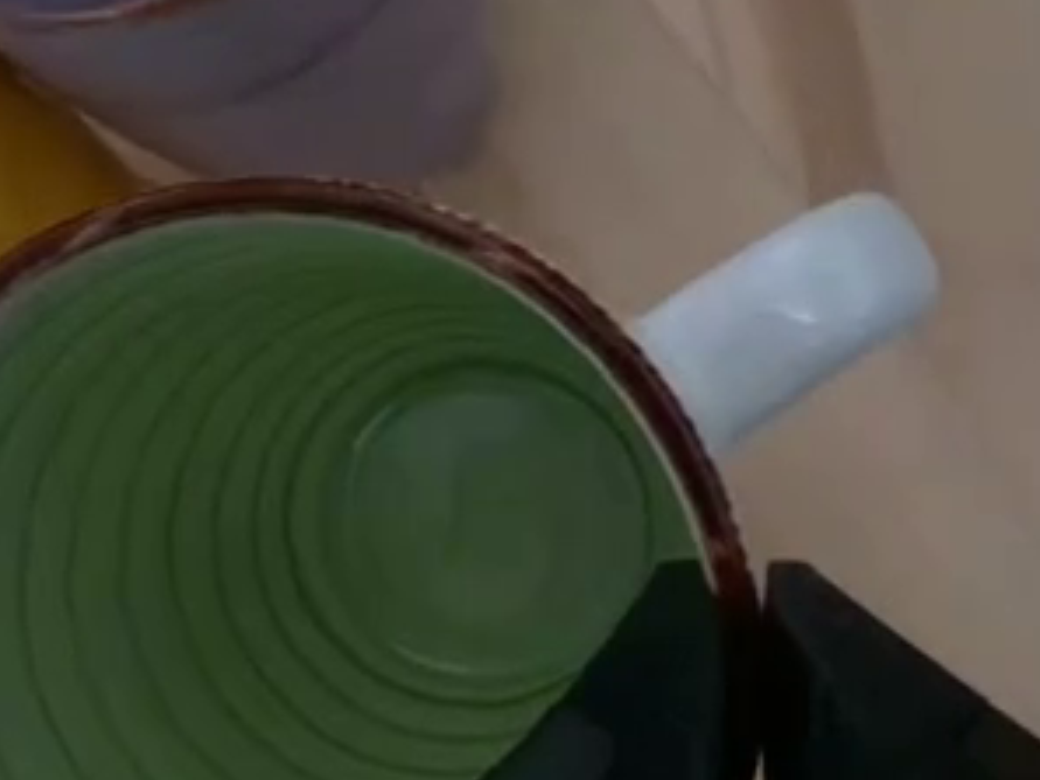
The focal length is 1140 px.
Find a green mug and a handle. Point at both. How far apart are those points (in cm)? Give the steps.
Green mug: pixel (278, 480), depth ≈ 14.6 cm
Handle: pixel (824, 292), depth ≈ 14.1 cm
Gap in the image plane ≈ 7.3 cm
Depth gap = 14.6 - 14.1 = 0.5 cm
Distance = sqrt(gap in the image plane^2 + depth gap^2) = sqrt(7.3^2 + 0.5^2) = 7.3 cm
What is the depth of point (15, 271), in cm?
10.4
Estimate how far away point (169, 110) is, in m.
0.18
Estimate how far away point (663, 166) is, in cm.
24.7
